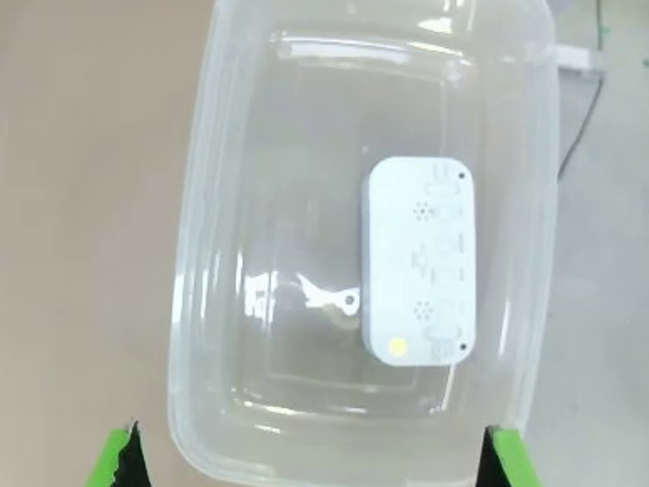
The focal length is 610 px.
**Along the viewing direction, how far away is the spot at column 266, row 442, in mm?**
426 millimeters

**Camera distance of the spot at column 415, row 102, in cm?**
44.4 centimeters

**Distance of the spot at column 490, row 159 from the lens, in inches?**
17.4 inches

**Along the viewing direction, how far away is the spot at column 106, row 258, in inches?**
16.9 inches

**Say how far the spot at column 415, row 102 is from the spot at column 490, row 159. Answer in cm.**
7.0 centimeters

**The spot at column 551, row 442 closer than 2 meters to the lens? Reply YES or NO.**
YES

